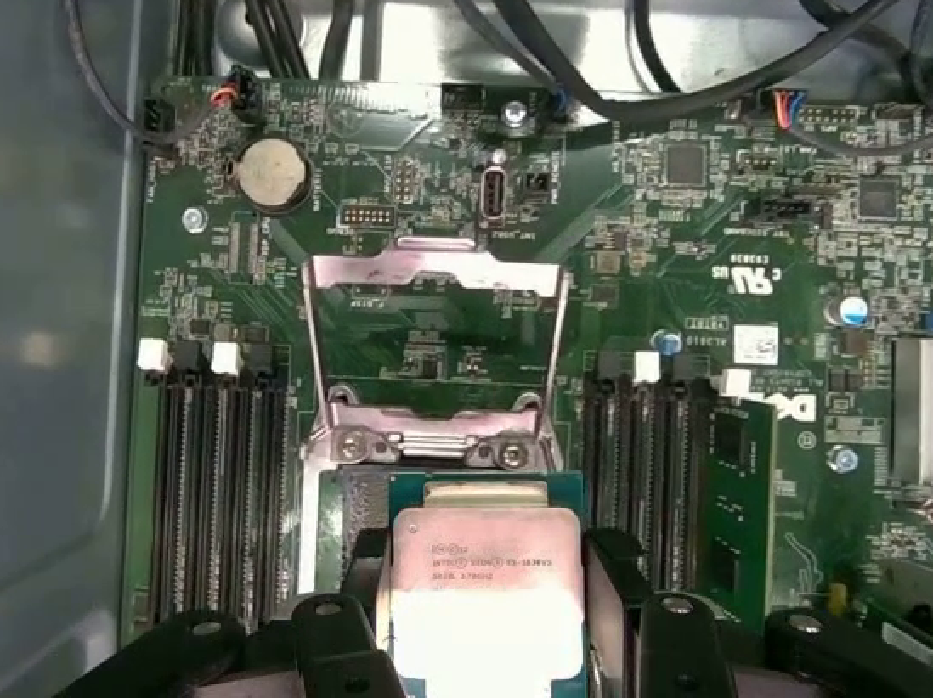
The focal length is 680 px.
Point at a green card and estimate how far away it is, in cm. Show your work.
Location: (736, 503)
Endpoints: (730, 609), (742, 404)
Size in pixels = √((742 − 730)² + (609 − 404)²) = 205 px
Real size ≈ 5.4 cm
Distance = focal length × real size / size in pixels = 680 × 5.4 / 205 = 17.9 cm
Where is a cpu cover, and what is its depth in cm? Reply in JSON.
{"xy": [434, 265], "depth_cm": 19.8}
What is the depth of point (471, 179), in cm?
20.2
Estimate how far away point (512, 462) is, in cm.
19.1
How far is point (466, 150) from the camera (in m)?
0.202
